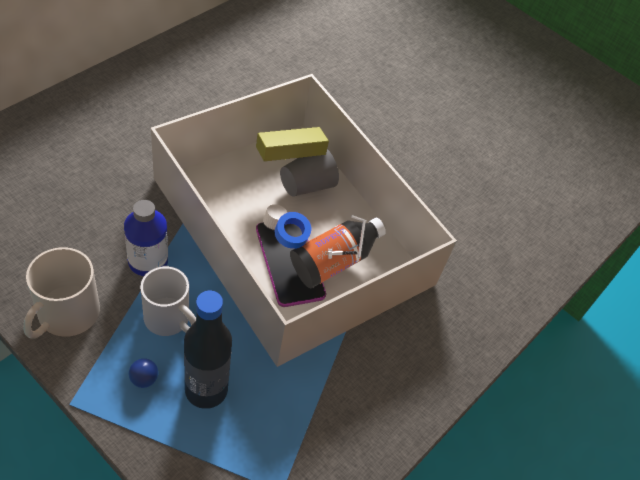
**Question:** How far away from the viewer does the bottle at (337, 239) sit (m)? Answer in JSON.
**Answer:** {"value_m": 1.14}

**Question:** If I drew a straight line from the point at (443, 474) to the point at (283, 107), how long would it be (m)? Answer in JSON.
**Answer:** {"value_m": 0.99}

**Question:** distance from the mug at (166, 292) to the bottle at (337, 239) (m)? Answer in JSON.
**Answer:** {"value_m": 0.27}

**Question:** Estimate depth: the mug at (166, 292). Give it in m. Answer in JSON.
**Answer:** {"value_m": 1.12}

